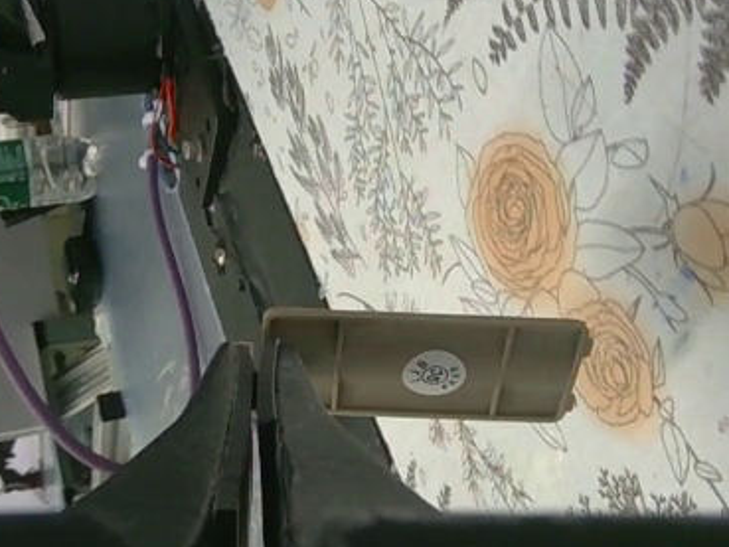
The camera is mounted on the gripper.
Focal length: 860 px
> Looking at this photo, what's the depth of the flat tan battery cover at column 425, row 366? Measure in millimeters.
157 mm.
> Estimate the distance between the camera and the spot at column 80, row 151. Measure in millimeters.
782 mm.
> How far does the spot at column 386, row 232 lie from the point of view of this shot? Measure in millimeters.
269 mm.
> How far are the spot at column 459, row 135 and the flat tan battery cover at column 425, row 366 from each other? Measure in millimeters.
87 mm.
> What's the 3D distance the spot at column 80, row 151 to the spot at column 143, row 332? Measure in millimeters.
219 mm.
> Distance from the spot at column 275, row 145 to the spot at column 506, row 216? Measure in millimeters.
155 mm.
